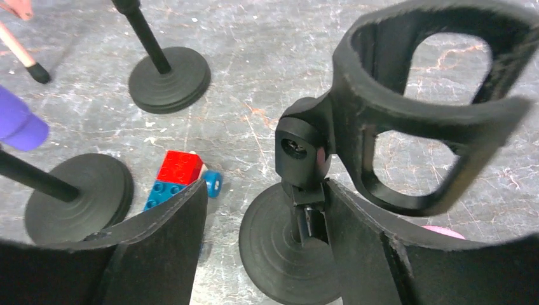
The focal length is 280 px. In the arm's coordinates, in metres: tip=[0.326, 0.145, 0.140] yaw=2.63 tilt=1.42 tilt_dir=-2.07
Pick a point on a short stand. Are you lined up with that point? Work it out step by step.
Short stand: at (299, 255)
Spot straight below the gripper: (277, 236)
Error right in the picture ≈ 0.020 m
Error up in the picture ≈ -0.017 m
Picture right, in the arm's axes = (cos(yaw), sin(yaw)) = (cos(2.63), sin(2.63)) = (-0.872, 0.490)
Picture up, in the arm's axes = (-sin(yaw), cos(yaw)) = (-0.490, -0.872)
Move = error right × picture right + error up × picture up = 0.020 × (-0.872, 0.490) + (-0.017) × (-0.490, -0.872) = (-0.009, 0.025) m
Target = tip + move = (0.326, 0.145) + (-0.009, 0.025) = (0.317, 0.170) m
Distance to move = √((-0.009)² + 0.025²) = 0.027 m
Lined up (within 0.02 m)? 0.027 ≥ 0.02, so no
